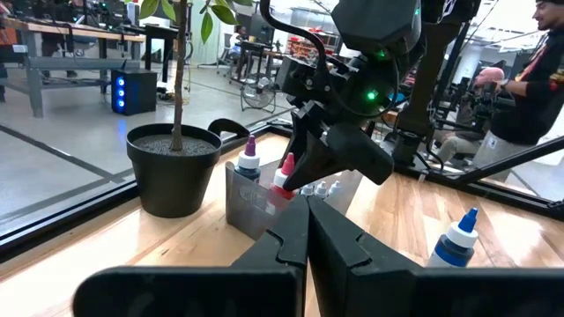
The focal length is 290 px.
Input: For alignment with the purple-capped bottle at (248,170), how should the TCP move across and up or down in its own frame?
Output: 5.7 cm left, 7.8 cm down
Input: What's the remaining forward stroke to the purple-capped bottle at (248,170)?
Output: 23.9 cm
